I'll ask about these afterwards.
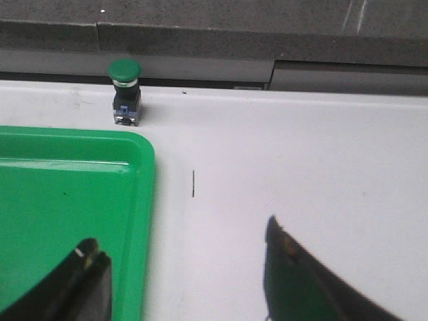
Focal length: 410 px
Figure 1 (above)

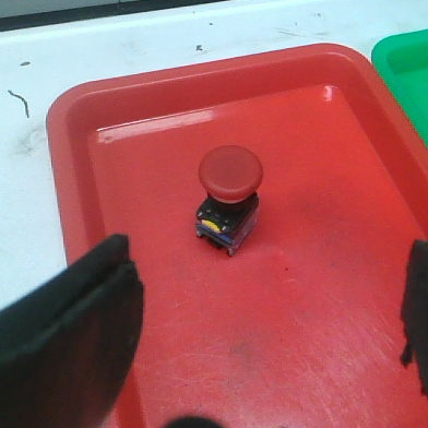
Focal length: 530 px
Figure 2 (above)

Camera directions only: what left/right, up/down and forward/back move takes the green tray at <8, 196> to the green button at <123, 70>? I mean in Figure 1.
right: 11.5 centimeters, up: 13.9 centimeters, forward: 3.5 centimeters
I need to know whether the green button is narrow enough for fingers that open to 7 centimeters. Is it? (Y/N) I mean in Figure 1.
Y
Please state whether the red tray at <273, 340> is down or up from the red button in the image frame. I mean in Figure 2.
down
